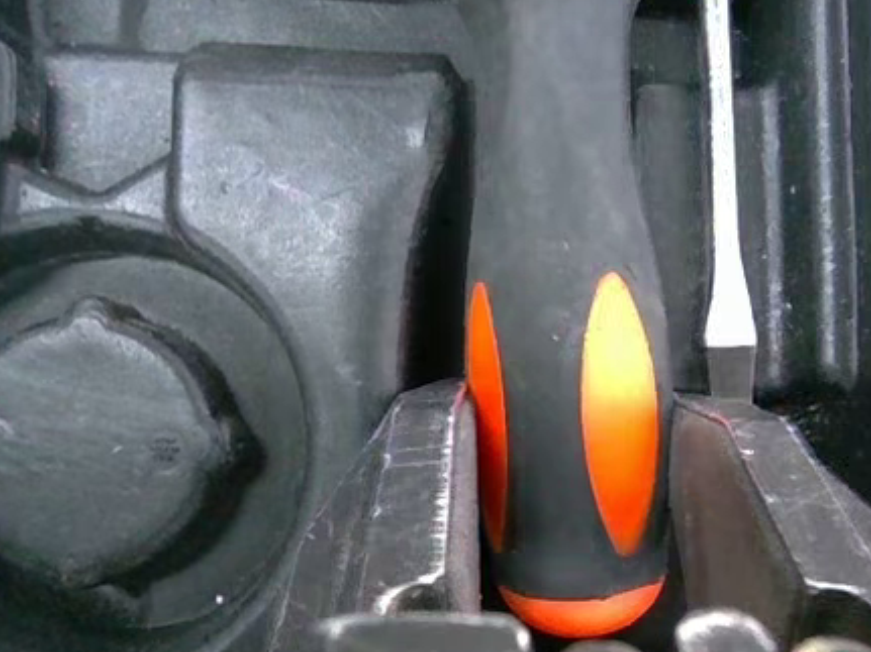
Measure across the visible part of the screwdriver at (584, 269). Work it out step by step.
True size: about 2.3 cm
Opposite edges: (466, 276), (656, 265)
Apparent size = sqrt((656 - 466)^2 + (276 - 265)^2) = 190 px
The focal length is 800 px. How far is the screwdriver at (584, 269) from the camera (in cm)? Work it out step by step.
Depth = focal length * true size / apparent size = 800 * 2.3 / 190 = 9.7 cm
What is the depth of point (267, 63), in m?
0.10
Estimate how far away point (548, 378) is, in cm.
9.2
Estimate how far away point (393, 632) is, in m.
0.06
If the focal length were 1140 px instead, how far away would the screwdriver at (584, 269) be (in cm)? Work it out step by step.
Depth = focal length * true size / apparent size = 1140 * 2.3 / 190 = 13.8 cm
